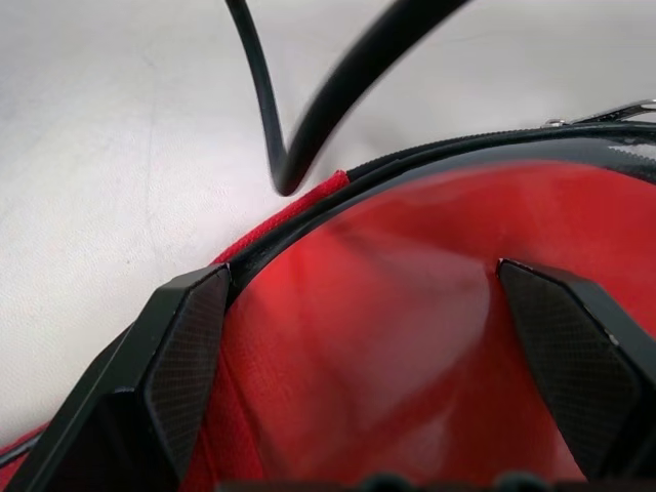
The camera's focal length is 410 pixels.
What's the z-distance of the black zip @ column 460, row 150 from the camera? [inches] 4.4 inches.
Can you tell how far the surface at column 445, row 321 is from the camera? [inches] 3.8 inches.
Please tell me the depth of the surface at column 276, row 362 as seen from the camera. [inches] 3.6 inches.
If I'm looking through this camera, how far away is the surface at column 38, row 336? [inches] 4.0 inches.
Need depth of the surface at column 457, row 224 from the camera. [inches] 4.1 inches.
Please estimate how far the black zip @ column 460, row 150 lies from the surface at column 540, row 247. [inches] 1.3 inches.
